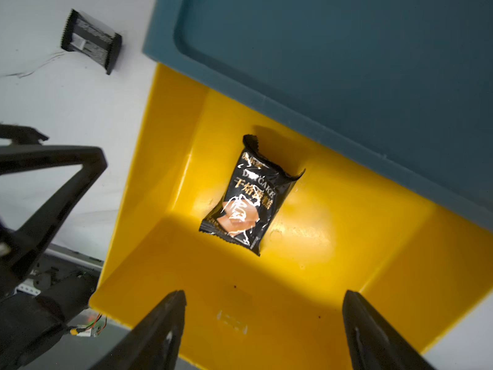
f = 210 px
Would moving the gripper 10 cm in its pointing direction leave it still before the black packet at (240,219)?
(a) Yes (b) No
b
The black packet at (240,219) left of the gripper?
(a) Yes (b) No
a
